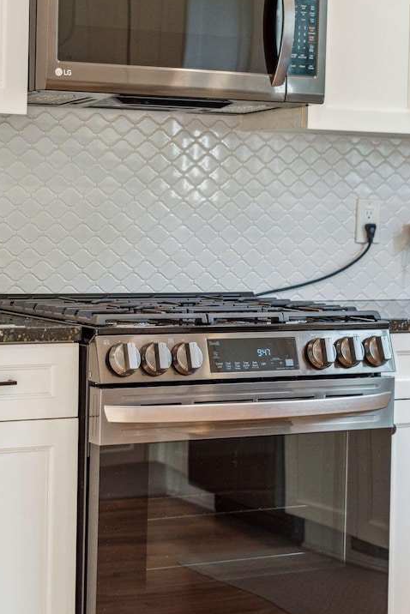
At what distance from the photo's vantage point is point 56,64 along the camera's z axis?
2.26m

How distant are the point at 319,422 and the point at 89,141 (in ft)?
3.39

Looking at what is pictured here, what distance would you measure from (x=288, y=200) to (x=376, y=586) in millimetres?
1199

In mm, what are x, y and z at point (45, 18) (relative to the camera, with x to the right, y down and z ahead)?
(-371, -670, 2257)

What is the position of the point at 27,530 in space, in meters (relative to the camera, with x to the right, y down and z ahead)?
(-0.38, 0.47, 2.02)

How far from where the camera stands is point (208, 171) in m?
2.82

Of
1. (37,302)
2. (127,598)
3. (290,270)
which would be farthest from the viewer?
(290,270)

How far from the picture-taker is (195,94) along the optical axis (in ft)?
7.89

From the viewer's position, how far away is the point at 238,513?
2.13 m

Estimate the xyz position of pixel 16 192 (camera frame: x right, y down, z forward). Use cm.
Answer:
(-51, -31, 260)

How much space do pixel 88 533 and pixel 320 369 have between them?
0.64 meters

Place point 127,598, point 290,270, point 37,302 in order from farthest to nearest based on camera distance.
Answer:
point 290,270
point 37,302
point 127,598

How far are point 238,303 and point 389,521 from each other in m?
0.66

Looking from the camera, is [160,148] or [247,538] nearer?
[247,538]

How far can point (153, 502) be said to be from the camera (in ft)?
6.65

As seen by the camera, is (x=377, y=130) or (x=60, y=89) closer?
(x=60, y=89)

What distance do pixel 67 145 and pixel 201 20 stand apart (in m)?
0.51

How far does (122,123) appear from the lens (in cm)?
270

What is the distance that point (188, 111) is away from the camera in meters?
2.75

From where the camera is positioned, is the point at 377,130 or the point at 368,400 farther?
the point at 377,130

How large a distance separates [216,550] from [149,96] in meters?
1.12

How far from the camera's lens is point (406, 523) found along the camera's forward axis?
7.99 ft

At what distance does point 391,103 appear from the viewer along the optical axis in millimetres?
2727
